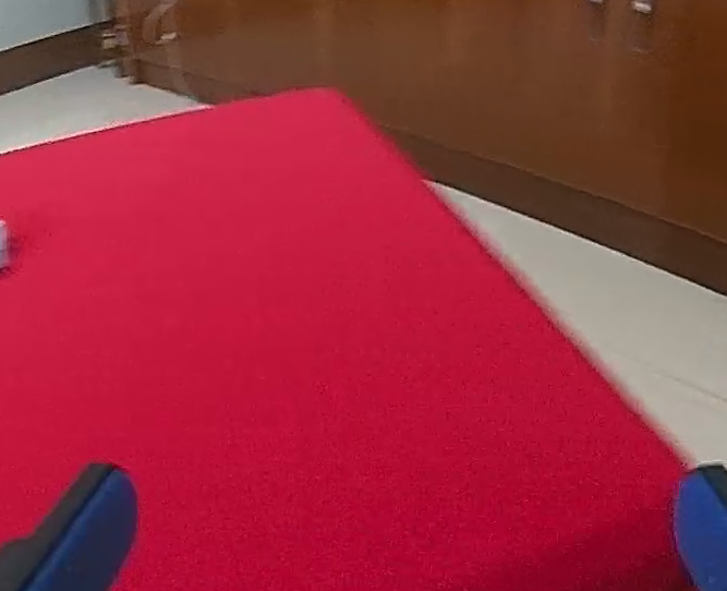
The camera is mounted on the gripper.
Can you estimate how far point [306, 274] is from the red tablecloth near [198, 366] (mm)? No need to be exact. Don't use digits. eighty-five millimetres
how far point [338, 302] from point [629, 529]
Answer in mm. No need to be exact. Don't use digits. one hundred seventy-four millimetres
From where the camera stands, is the red tablecloth near [198, 366] or point [245, 65] closer? the red tablecloth near [198, 366]
Please compare point [629, 529] and point [327, 209] and say which is nearer to the camera. point [629, 529]
Is point [338, 302] nearer than 700 millimetres to the camera or not? yes
